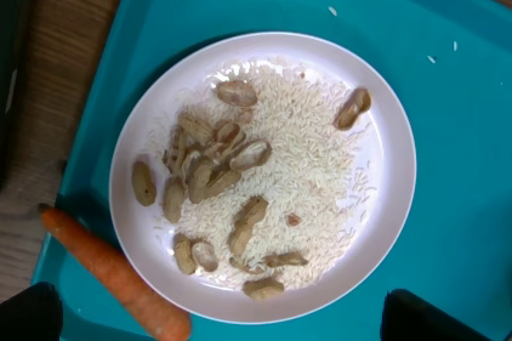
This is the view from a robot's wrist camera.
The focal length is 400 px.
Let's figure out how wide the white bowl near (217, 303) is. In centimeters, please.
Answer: roughly 18.4 centimeters
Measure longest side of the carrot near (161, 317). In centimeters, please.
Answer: Estimated 12.4 centimeters.
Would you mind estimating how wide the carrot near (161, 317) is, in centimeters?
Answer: It measures about 2.1 centimeters.
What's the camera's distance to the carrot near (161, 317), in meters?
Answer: Looks like 0.245 meters.
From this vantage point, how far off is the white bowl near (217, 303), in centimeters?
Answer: 26.3 centimeters, roughly.
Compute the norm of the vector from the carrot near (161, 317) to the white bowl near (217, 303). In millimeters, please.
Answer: My estimate is 39 millimeters.
